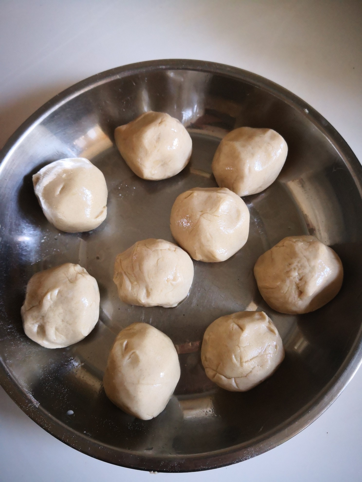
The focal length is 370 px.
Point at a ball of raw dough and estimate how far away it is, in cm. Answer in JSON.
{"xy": [142, 371], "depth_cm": 24.3}
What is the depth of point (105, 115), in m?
0.294
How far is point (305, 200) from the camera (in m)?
0.301
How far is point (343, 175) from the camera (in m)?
0.269
